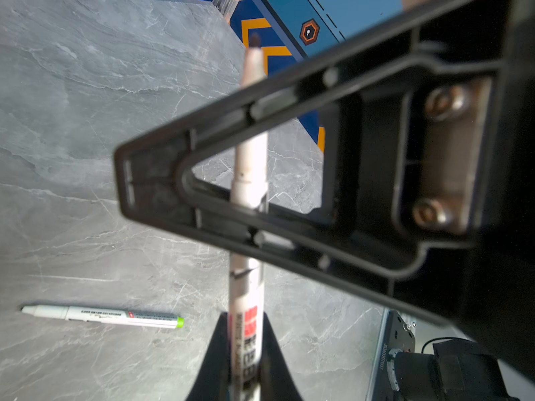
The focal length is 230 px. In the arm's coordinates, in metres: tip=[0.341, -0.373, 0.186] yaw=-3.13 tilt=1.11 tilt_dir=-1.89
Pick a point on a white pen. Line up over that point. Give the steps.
White pen: pixel (85, 313)
Where the gripper would land: (150, 334)
Offset right in the picture: about -0.059 m
Offset up in the picture: about 0.014 m
Picture right, in the arm's axes = (cos(yaw), sin(yaw)) = (cos(-3.13), sin(-3.13)) = (-1.000, -0.012)
Picture up, in the arm's axes = (-sin(yaw), cos(yaw)) = (0.012, -1.000)
Move = offset right * picture right + offset up * picture up = -0.059 * (-1.000, -0.012) + 0.014 * (0.012, -1.000) = (0.059, -0.013) m
Goal = tip + move = (0.341, -0.373) + (0.059, -0.013) = (0.400, -0.386) m
Length of the move = sqrt(0.059^2 + (-0.013)^2) = 0.060 m
Lined up already (within 0.02 m)? 0.060 >= 0.02, so no
